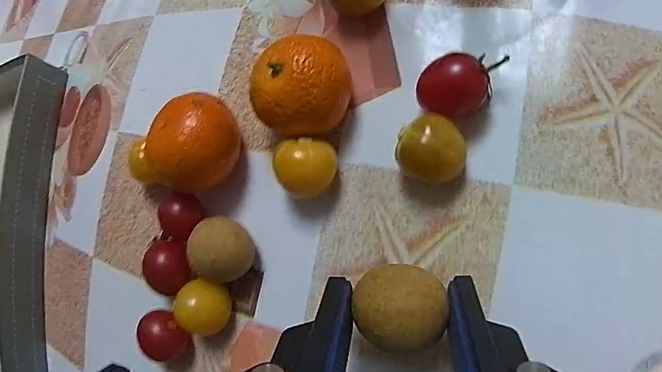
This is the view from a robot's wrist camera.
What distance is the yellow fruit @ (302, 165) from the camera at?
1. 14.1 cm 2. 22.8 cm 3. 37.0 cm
1
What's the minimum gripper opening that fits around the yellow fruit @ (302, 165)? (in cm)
2.1 cm.
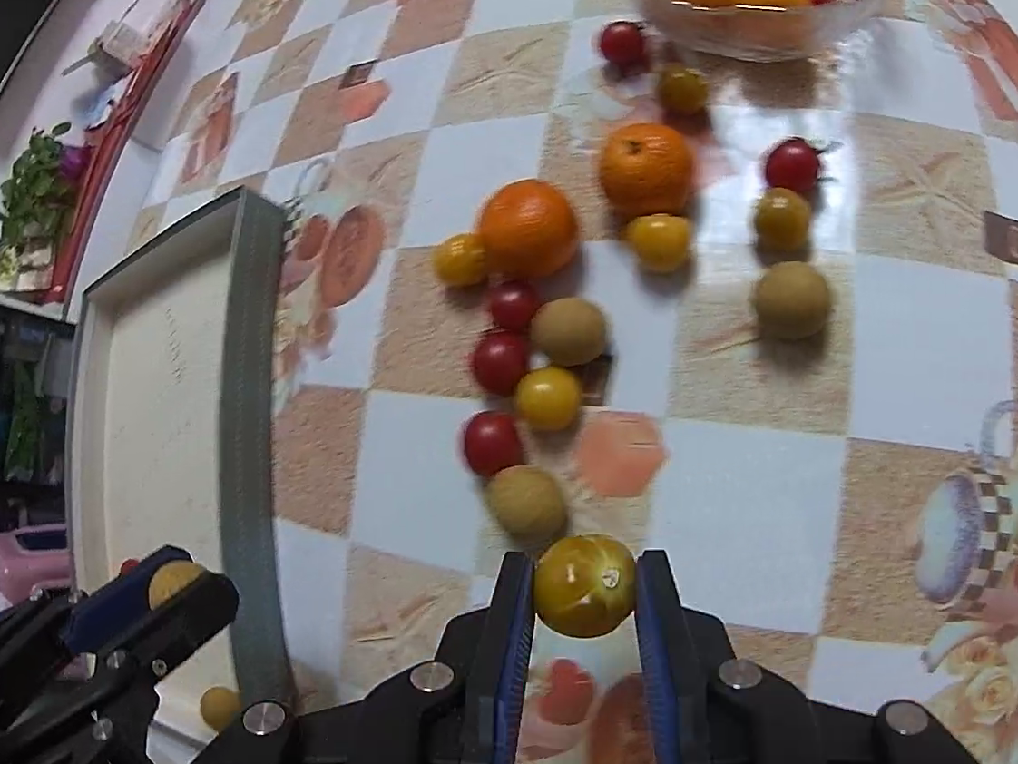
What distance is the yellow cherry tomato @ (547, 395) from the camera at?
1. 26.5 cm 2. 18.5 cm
2
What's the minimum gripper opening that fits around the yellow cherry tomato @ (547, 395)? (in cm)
2.2 cm.
